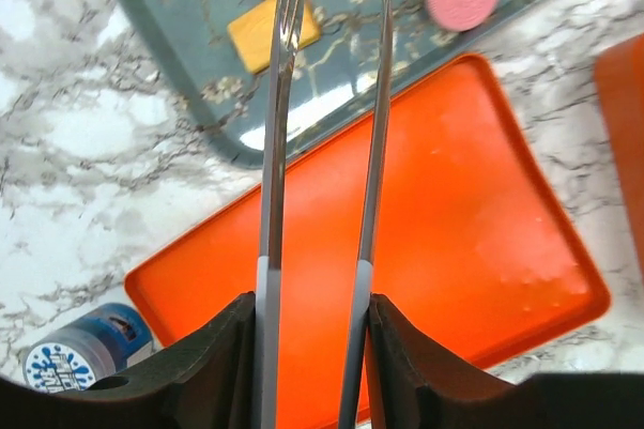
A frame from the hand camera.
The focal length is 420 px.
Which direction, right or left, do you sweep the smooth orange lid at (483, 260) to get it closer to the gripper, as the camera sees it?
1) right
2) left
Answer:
2)
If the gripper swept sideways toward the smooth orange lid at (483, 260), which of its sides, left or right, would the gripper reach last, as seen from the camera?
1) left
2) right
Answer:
2)
